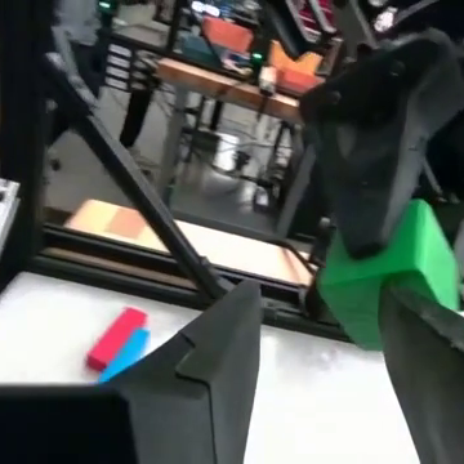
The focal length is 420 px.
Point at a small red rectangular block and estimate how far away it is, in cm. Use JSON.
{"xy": [129, 321], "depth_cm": 42.4}
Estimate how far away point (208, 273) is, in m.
0.485
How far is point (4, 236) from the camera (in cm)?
41.7
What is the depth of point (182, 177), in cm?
234.8
